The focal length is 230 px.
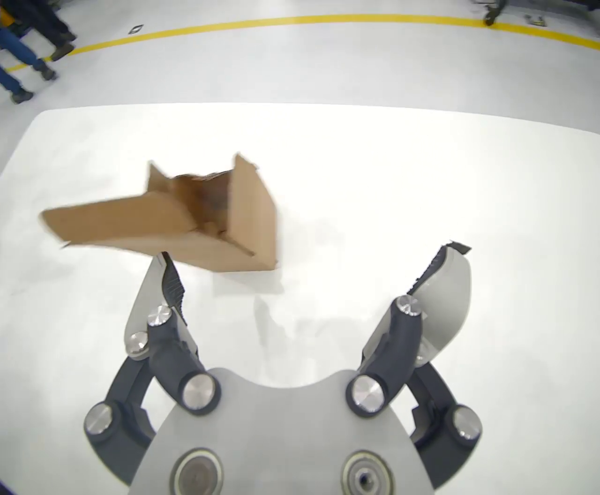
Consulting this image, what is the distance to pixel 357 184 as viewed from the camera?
0.885 ft

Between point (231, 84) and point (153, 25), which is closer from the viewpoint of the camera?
point (231, 84)

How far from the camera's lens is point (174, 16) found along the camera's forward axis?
143.6cm

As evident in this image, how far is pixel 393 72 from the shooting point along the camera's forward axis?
3.561 ft

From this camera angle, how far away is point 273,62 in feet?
3.834

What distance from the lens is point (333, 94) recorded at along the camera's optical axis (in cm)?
106.7

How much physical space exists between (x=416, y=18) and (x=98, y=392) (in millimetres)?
2041

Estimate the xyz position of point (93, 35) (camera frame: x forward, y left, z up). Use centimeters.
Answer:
(153.3, 153.5, 158.1)

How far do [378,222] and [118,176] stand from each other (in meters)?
0.378

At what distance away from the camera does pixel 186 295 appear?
26.0 cm

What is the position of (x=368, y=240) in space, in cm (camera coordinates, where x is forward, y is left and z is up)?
(24.8, -8.4, -0.2)

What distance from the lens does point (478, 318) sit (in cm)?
20.7

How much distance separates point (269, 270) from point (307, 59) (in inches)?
53.13

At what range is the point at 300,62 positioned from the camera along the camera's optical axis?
115.0cm

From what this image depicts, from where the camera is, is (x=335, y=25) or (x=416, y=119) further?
(x=335, y=25)

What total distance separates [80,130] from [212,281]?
0.389m

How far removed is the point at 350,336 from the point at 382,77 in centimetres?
131.9

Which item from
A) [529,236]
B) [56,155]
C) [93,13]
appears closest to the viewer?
[529,236]

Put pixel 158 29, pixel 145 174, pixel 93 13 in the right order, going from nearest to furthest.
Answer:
pixel 145 174, pixel 158 29, pixel 93 13

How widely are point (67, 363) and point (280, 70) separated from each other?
139.3 cm

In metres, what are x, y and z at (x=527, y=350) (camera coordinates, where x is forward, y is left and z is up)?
(0.190, -0.224, -0.106)

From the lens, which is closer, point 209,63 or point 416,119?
point 416,119

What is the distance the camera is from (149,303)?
0.090 metres
